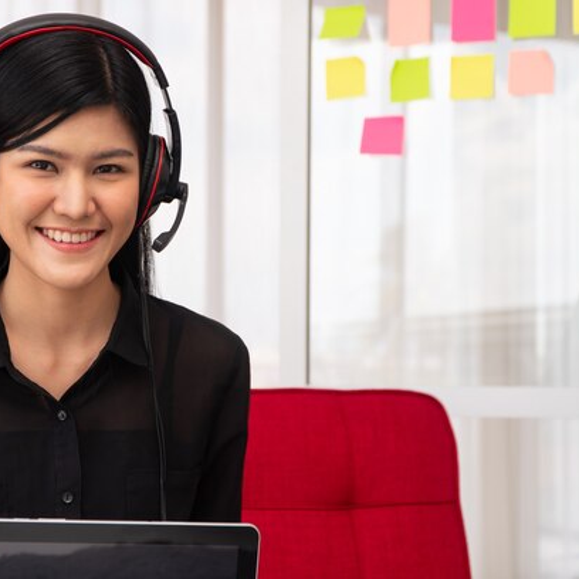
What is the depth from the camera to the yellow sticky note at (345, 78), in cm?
231.2
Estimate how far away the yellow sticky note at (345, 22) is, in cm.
230.5
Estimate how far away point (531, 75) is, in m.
2.244
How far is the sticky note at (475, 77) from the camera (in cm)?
225.4
